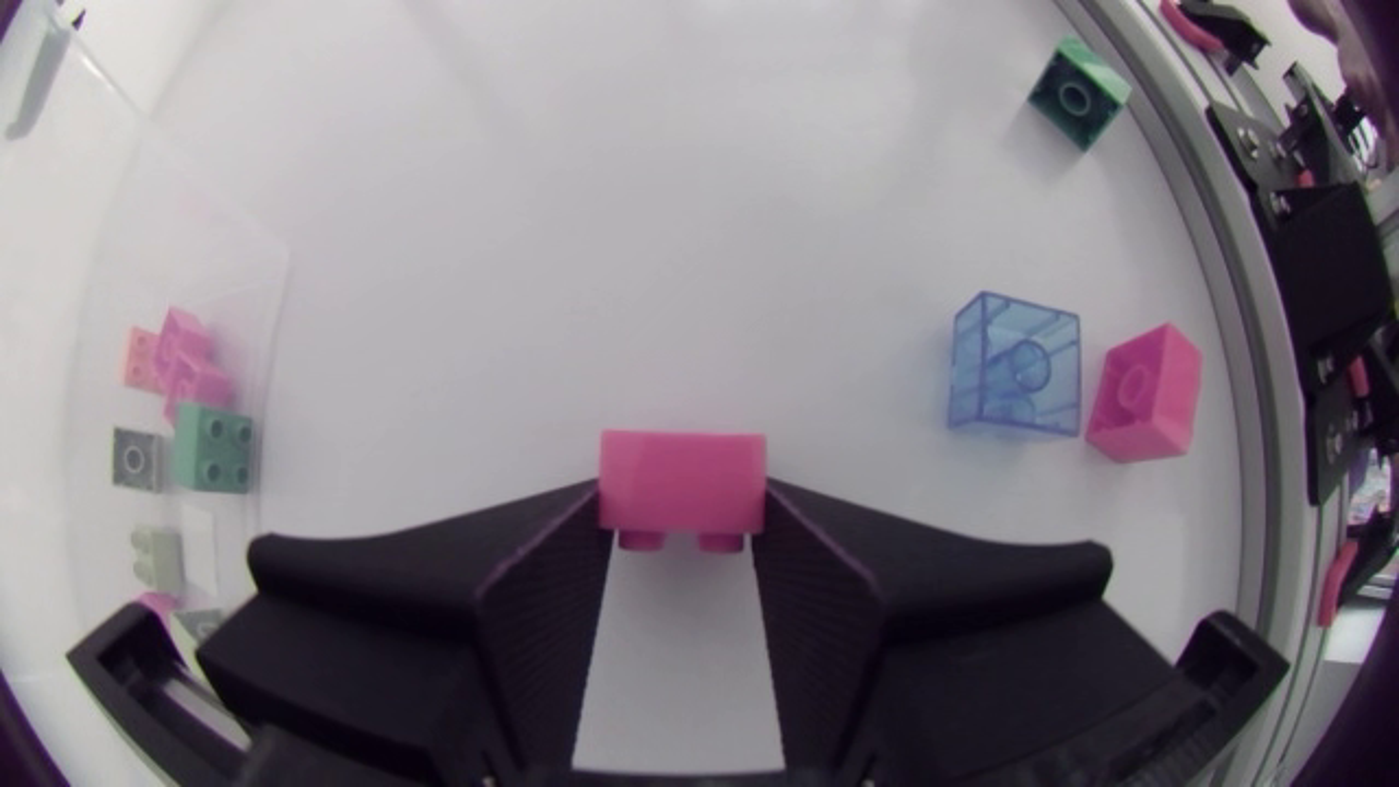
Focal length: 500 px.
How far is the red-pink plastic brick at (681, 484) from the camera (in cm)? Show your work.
True size ≈ 1.8 cm
Edges: (680, 529), (683, 433)
Size in pixels = √((683 − 680)² + (529 − 433)²) = 96 px
Distance = focal length × true size ÷ size in pixels = 500 × 1.8 ÷ 96 = 9.4 cm
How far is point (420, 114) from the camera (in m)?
0.168
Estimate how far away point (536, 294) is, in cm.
14.0
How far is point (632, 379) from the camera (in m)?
0.130
